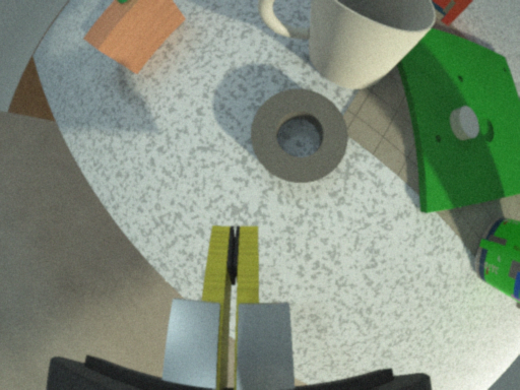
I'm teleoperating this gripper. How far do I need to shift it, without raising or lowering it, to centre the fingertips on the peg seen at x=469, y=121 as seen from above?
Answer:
20.4 centimetres.
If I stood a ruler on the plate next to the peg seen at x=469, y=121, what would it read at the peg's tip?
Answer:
1.4 centimetres.
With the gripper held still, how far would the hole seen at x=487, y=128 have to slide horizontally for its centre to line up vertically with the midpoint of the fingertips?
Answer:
24.9 centimetres.
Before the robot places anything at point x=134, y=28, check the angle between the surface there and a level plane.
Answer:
90 degrees.
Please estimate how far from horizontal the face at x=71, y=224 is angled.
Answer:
90 degrees.
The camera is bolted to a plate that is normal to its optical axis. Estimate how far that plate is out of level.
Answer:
8 degrees.
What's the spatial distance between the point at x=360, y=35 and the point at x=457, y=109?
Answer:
12.5 centimetres.
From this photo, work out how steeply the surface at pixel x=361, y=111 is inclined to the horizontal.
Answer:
0 degrees.
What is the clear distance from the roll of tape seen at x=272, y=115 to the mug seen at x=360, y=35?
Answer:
2.3 centimetres.
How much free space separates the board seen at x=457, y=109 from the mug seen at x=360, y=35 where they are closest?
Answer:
1.2 centimetres.
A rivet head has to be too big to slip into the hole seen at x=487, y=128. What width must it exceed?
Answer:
2.7 centimetres.
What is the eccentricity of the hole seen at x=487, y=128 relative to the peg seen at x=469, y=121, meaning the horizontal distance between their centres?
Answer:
4.8 centimetres.
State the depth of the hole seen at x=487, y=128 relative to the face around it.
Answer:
0.4 centimetres.
